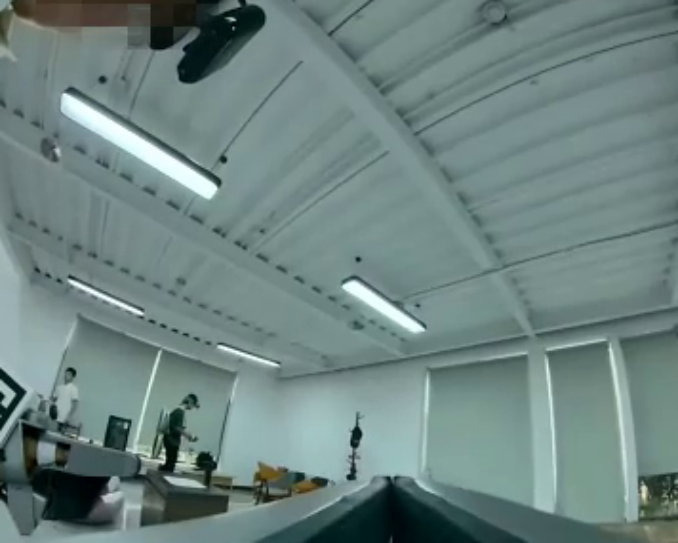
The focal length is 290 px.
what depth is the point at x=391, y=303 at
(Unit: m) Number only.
2.732

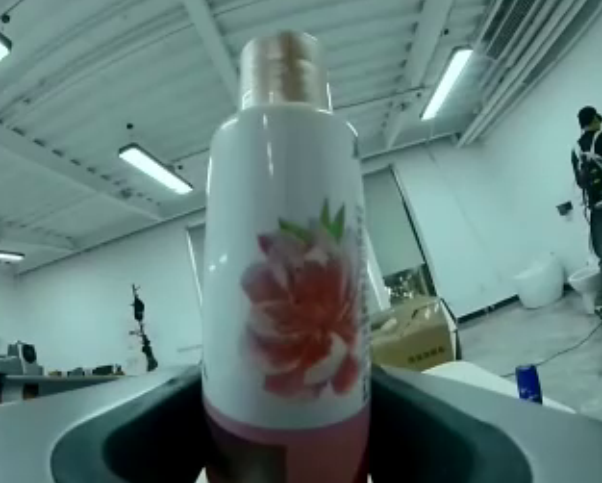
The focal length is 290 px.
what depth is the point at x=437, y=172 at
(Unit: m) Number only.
4.218

